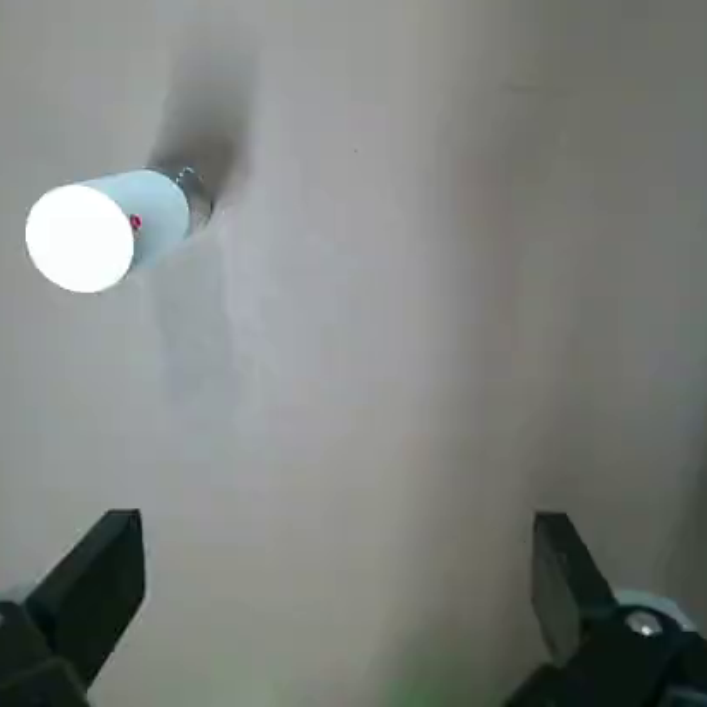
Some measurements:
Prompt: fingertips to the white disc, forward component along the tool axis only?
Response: 207mm

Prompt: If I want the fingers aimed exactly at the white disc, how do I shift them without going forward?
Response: left by 156mm / up by 62mm

